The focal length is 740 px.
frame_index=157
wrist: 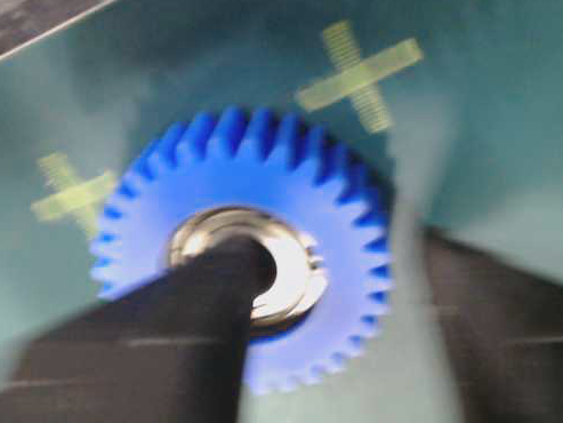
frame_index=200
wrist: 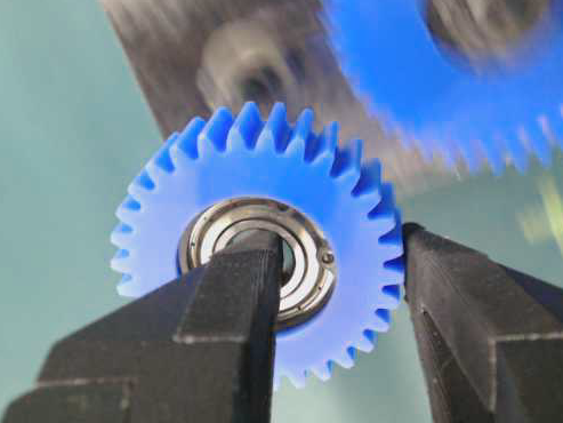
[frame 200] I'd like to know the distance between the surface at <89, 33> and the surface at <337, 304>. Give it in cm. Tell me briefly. Looks like 15.8 cm.
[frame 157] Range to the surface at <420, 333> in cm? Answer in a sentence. Its depth is about 18.1 cm.
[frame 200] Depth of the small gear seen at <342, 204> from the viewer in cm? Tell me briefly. Roughly 15.8 cm.
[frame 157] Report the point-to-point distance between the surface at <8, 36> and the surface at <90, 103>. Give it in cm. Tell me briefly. Best guess: 3.1 cm.
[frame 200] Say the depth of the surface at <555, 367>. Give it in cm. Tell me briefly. About 8.7 cm.
